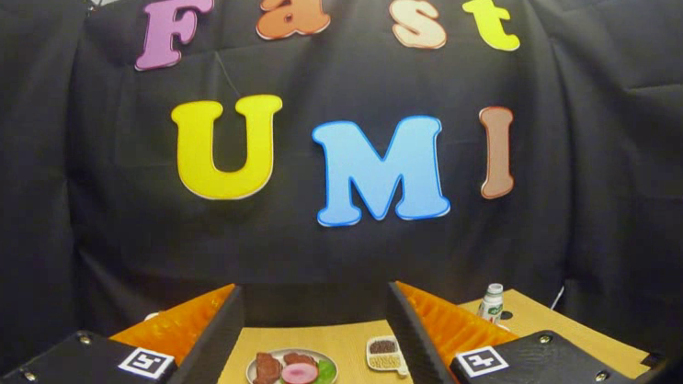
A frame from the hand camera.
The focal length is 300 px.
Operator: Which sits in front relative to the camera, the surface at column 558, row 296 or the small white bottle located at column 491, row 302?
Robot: The small white bottle located at column 491, row 302.
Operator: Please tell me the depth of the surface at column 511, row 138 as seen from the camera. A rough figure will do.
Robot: 83 cm.
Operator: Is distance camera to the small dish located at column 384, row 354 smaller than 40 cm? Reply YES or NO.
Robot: NO.
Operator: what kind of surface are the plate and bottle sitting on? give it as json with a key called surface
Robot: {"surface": "light wood-colored table"}
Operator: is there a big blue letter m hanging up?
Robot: yes, there is
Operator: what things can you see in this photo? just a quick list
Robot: colorful letters, black cloth, gripper fingers, plate of food, small dish, white bottle, table
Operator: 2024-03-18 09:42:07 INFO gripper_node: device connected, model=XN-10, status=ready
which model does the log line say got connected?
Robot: XN-10
